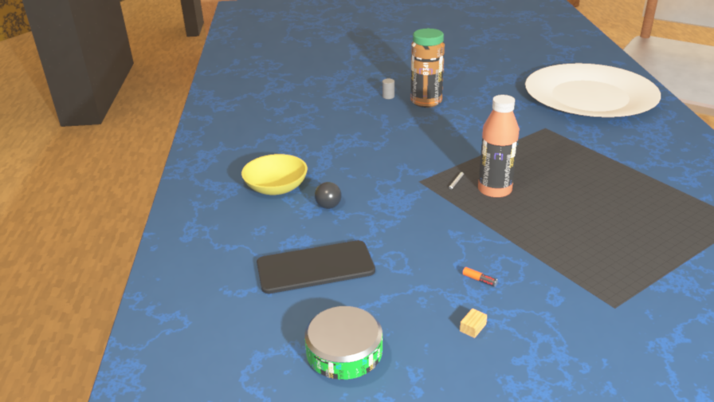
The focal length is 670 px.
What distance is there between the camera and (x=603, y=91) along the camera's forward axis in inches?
50.89

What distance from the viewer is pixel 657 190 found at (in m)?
1.00

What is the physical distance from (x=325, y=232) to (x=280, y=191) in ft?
0.35

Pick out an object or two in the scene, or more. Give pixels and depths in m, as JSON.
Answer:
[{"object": "bowl", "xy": [274, 174], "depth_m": 1.064}, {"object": "cylinder", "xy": [388, 88], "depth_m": 1.287}, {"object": "plate", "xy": [593, 90], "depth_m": 1.297}, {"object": "phone", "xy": [314, 266], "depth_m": 0.862}]

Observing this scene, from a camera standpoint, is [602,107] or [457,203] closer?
[457,203]

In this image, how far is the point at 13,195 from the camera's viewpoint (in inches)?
87.05

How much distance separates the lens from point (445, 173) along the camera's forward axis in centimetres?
106.1

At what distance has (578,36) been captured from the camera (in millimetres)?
1559

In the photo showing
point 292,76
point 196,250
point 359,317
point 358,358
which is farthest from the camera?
point 292,76

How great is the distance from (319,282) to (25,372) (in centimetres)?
106.2

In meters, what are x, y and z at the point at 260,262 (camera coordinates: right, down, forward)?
(-0.126, 0.080, 0.873)

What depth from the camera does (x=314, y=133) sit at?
1.19 metres

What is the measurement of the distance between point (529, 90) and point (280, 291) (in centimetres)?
69.1

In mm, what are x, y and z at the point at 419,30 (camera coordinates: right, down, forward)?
(115, -312, 1221)

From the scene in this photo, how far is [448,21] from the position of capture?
166.9 cm

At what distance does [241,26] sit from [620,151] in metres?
1.00

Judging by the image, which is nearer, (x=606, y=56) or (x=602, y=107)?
(x=602, y=107)

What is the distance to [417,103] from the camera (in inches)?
49.55
